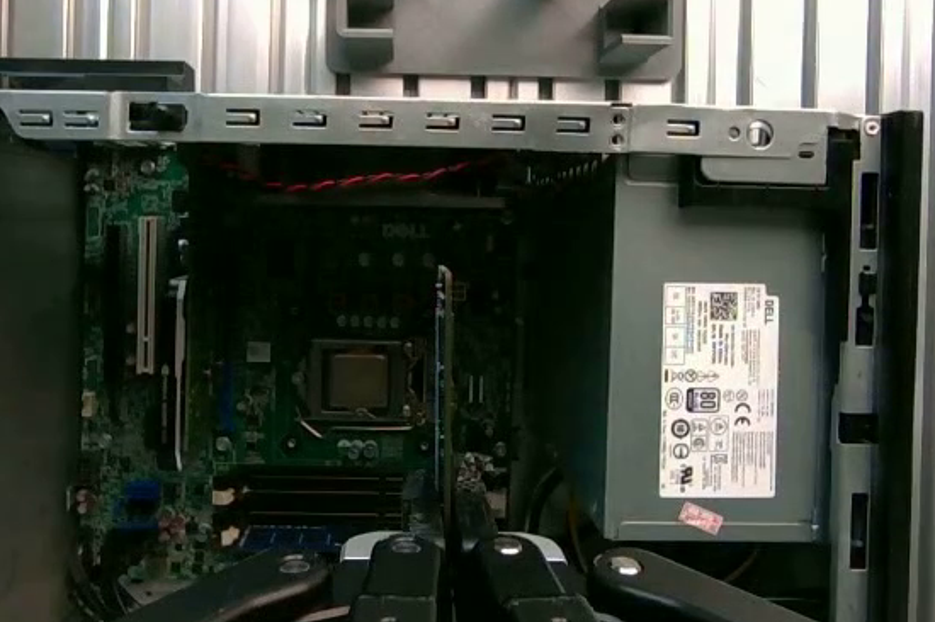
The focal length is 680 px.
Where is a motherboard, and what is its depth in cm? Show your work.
Location: (294, 374)
Edges: (82, 364), (512, 375)
Span in pixels = √((512 - 82)² + (375 - 364)²) = 430 px
Real span ≈ 24.2 cm
Depth = focal length × real span / span in pixels = 680 × 24.2 / 430 = 38.3 cm
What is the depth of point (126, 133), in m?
0.22
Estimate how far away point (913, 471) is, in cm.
22.7
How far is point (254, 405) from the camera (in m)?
0.38
